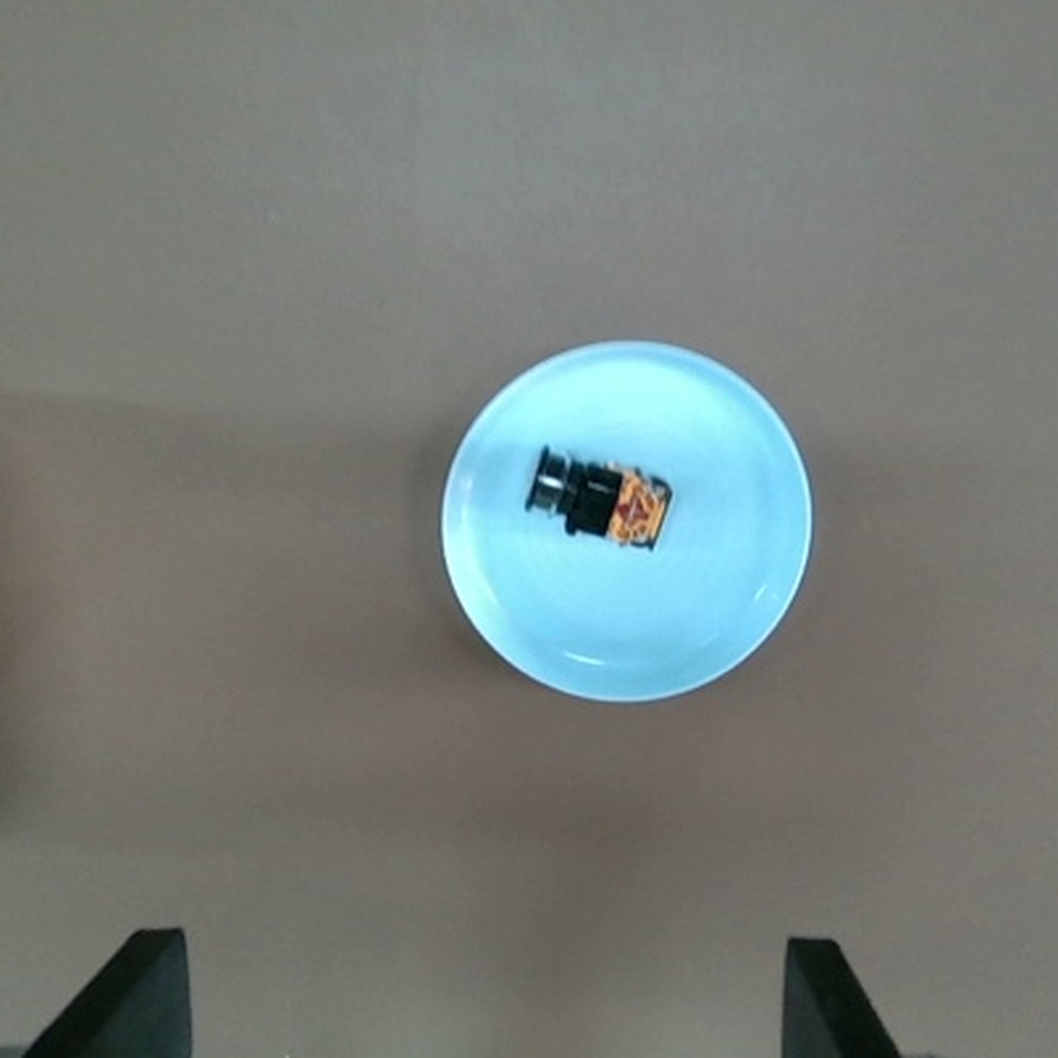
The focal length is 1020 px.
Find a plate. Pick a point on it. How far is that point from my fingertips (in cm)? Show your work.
Where the fingertips would meet: pixel (496, 962), depth ≈ 16.4 cm
Plate: pixel (594, 615), depth ≈ 54.0 cm
Ahead = object depth - fingertip depth = 54.0 - 16.4 = 37.6 cm
Right of the fingertips ≈ 2.7 cm
Down from the fingertips ≈ -4.7 cm
Total distance = √(ahead² + right² + down²) = √(37.6² + 2.7² + (-4.7)²) = 38.0 cm
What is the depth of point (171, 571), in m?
0.54
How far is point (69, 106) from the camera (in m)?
0.47
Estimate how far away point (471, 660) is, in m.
0.55
